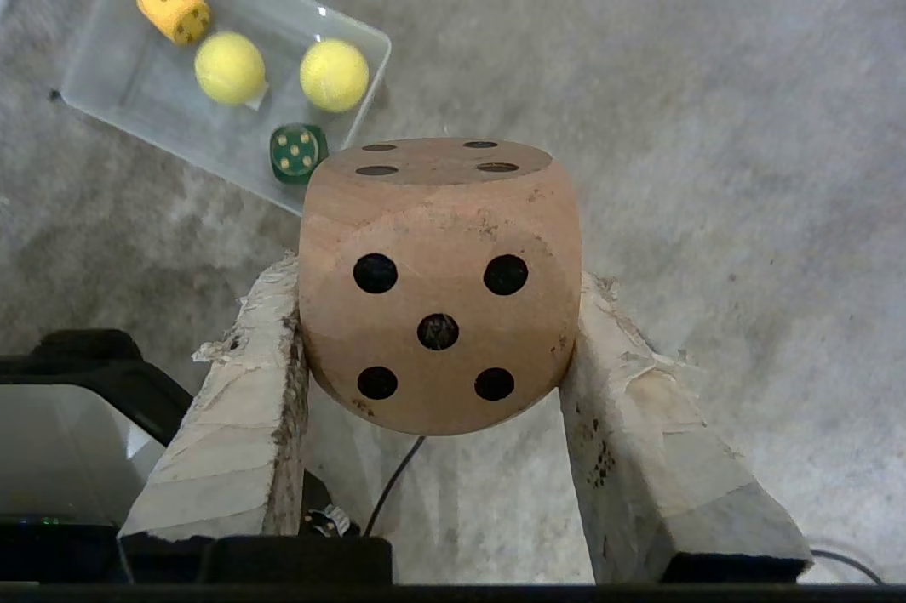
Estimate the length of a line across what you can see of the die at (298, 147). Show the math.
Real span ≈ 5.6 cm
Endpoints: (298, 123), (298, 184)
Apparent span = 184 − 123 = 61 px
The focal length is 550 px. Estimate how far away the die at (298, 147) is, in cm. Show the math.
Distance from the camera = focal length × real span ÷ apparent span = 550 × 5.6 ÷ 61 = 50.5 cm
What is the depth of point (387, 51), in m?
0.486
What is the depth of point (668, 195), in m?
0.556
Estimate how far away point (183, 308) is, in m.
0.600
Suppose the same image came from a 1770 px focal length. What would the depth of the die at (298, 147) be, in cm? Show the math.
Distance from the camera = focal length × real span ÷ apparent span = 1770 × 5.6 ÷ 61 = 162.5 cm
